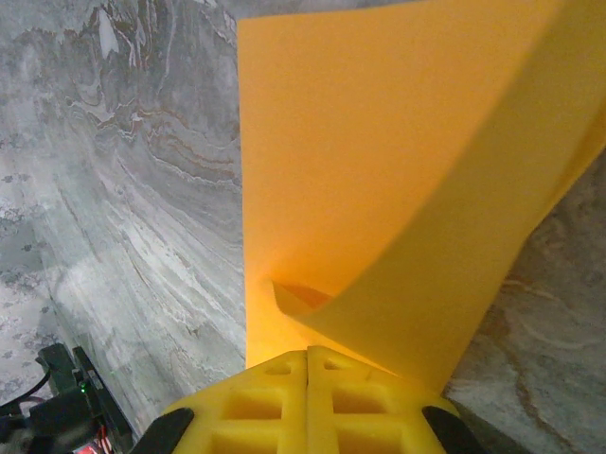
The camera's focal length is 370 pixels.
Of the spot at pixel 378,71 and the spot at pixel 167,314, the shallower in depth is the spot at pixel 378,71.
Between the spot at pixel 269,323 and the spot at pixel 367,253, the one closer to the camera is the spot at pixel 367,253.
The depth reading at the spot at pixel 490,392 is 6.1 cm.
